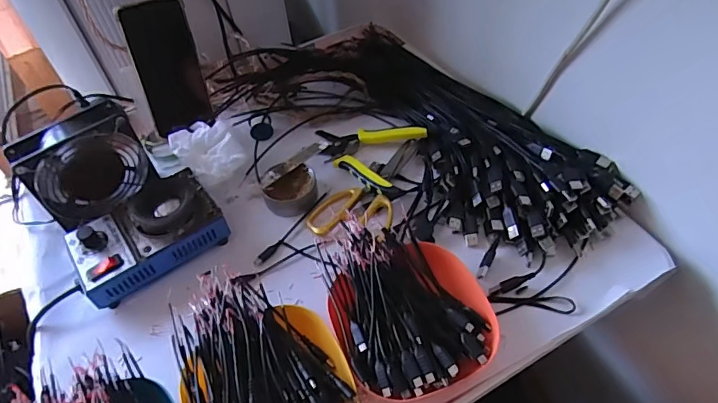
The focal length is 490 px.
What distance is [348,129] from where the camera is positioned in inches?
24.82

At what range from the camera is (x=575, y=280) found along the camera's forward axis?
0.48m

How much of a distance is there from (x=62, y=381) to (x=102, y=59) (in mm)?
465

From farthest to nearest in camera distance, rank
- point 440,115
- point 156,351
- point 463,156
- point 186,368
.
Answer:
1. point 440,115
2. point 463,156
3. point 156,351
4. point 186,368

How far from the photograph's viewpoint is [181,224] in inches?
20.31

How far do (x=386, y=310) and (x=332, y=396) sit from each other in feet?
0.28

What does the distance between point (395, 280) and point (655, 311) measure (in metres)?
0.34

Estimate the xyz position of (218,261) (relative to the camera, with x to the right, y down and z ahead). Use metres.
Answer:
(-0.152, 0.065, 0.525)

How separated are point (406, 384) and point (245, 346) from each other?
138mm

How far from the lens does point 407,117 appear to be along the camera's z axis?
24.32 inches

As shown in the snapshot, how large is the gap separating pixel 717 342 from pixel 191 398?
51.9cm

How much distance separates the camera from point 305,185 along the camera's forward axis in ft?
1.84

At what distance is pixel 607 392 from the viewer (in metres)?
0.73

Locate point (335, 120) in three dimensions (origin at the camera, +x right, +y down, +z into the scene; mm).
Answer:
(-31, -108, 650)

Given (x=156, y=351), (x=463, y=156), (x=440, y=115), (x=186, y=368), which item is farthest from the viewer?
(x=440, y=115)

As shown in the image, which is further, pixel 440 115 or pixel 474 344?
pixel 440 115

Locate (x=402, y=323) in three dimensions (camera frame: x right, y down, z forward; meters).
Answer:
(0.037, 0.105, 0.418)

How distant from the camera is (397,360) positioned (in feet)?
1.33

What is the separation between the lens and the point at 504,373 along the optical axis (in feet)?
1.40

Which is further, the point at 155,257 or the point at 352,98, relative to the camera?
the point at 352,98

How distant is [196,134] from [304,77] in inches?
6.08

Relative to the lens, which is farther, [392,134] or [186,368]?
[392,134]

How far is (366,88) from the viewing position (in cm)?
65.0
